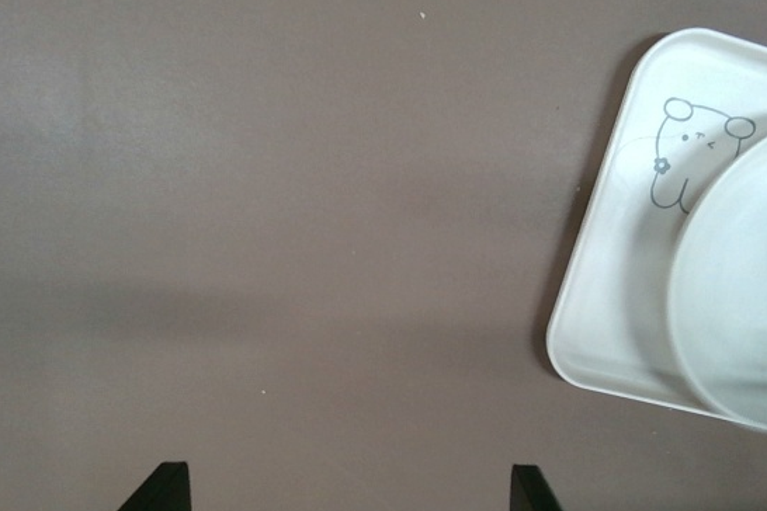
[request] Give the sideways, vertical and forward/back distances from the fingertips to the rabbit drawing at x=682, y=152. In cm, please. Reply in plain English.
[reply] 19.1 centimeters to the right, 13.2 centimeters up and 17.7 centimeters forward to reach the rabbit drawing at x=682, y=152.
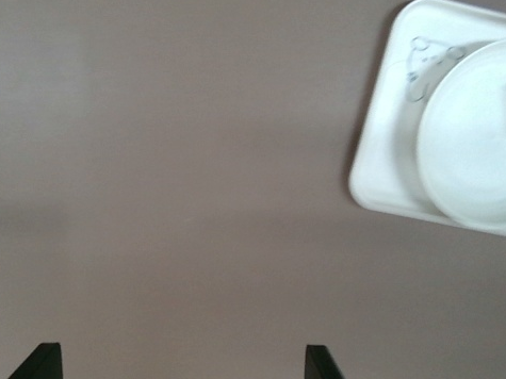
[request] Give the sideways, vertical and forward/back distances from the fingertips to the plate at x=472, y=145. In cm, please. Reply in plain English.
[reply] 30.4 centimeters to the right, 11.2 centimeters up and 30.5 centimeters forward to reach the plate at x=472, y=145.
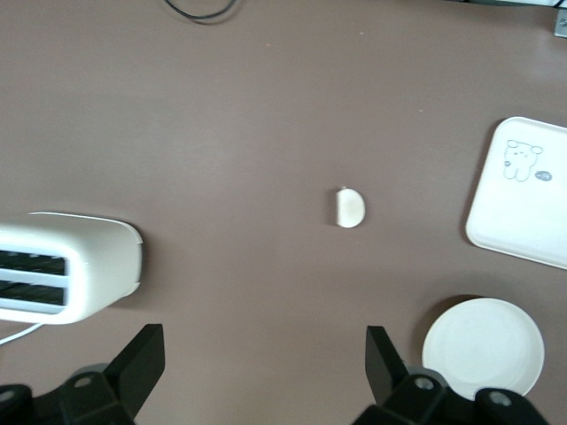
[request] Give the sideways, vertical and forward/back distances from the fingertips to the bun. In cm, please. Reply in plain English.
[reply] 11.7 centimeters to the right, 4.0 centimeters up and 40.1 centimeters forward to reach the bun.
